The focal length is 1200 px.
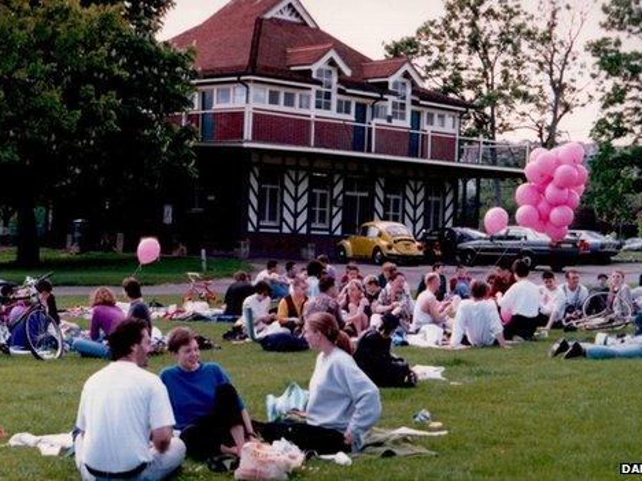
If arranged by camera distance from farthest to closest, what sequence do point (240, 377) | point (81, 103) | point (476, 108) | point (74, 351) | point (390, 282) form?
point (476, 108)
point (81, 103)
point (390, 282)
point (74, 351)
point (240, 377)

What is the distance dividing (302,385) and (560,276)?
28716 millimetres

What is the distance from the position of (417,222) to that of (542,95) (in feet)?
57.3

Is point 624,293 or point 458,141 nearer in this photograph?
point 624,293

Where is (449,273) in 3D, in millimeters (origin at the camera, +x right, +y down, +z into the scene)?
(4470, 1148, 42082)

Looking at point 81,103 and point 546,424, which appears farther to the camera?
point 81,103

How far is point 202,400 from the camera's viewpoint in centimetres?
1013

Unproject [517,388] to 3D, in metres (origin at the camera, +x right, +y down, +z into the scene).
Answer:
(2.30, 1.73, 14.13)

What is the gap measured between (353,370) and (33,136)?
29285 millimetres

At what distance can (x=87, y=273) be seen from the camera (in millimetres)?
38955

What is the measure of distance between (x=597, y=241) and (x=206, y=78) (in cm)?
1758

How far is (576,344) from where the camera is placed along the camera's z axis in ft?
58.4

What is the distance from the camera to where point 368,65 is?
5637 cm

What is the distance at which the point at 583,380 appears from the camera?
48.2 ft

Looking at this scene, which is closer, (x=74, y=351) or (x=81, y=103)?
(x=74, y=351)

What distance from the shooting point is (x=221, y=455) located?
32.6 feet

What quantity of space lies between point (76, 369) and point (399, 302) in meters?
7.61

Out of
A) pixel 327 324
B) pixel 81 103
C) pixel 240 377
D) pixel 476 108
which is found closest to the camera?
pixel 327 324

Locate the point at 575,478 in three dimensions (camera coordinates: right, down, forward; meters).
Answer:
(1.94, 1.82, 9.22)

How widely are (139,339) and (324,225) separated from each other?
4341 cm

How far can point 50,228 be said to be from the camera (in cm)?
6219

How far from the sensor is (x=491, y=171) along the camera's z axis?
56.3 m

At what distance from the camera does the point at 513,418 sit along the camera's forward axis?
39.3ft
